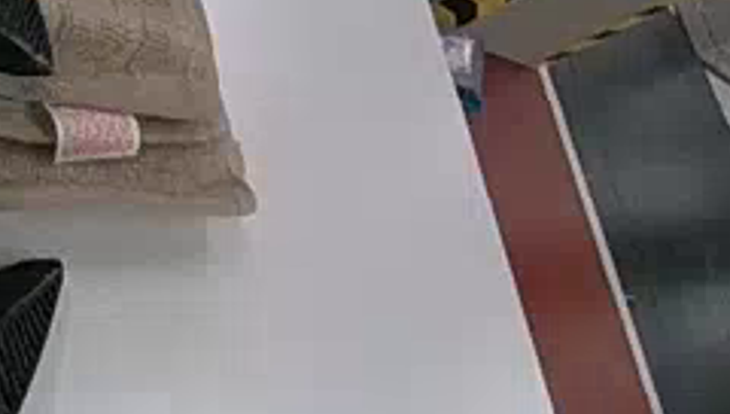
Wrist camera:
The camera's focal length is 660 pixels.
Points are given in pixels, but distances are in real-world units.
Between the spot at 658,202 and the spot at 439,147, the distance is 3.612 meters.
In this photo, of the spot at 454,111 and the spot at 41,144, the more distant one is the spot at 454,111.
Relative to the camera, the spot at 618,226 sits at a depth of 3.087 meters.
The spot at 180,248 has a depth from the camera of 0.232 meters.
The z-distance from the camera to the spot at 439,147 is 0.389 meters.
